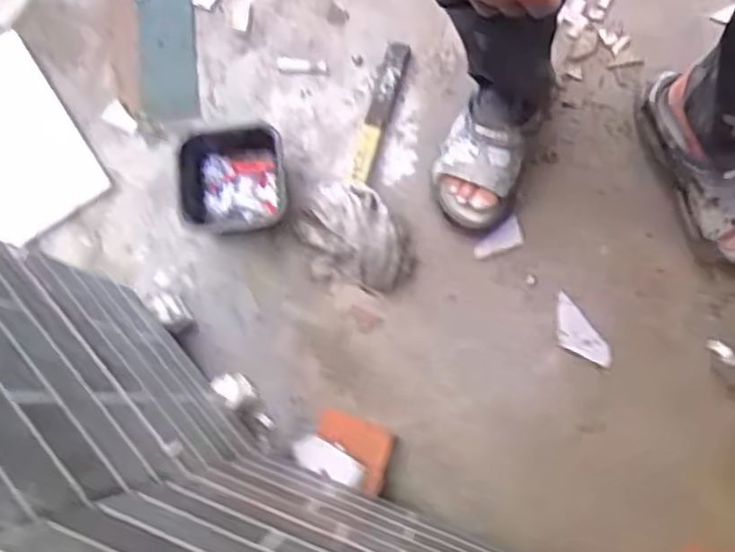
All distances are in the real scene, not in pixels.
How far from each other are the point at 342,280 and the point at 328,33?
40.3cm

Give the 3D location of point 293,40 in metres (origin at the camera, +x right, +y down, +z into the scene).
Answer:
(-0.117, -0.377, 1.145)

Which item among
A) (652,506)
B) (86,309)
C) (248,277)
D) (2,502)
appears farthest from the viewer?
(248,277)

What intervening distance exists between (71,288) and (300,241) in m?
0.373

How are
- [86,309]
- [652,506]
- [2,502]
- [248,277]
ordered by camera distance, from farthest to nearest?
[248,277], [652,506], [86,309], [2,502]

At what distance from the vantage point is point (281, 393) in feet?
3.470

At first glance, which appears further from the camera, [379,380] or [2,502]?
[379,380]

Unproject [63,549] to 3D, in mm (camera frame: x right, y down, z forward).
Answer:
(-163, 147, 388)

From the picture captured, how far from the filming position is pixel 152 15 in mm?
1145

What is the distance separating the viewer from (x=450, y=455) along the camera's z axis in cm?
101.4

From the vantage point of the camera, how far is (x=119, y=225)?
1103 mm

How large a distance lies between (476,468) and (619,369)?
9.88 inches

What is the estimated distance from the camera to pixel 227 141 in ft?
3.631

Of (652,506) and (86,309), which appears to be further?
(652,506)

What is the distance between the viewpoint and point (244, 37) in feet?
3.762

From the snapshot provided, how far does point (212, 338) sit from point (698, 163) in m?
0.723

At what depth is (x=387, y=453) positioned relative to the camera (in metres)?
0.978

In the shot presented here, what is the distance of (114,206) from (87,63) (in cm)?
23.2

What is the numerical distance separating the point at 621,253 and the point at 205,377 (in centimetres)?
63.0

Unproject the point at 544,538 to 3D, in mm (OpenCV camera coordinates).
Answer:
(241, 356, 957)

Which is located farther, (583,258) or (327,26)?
(327,26)

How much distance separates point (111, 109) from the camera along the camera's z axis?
3.676 feet

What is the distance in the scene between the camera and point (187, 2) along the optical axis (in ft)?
3.767
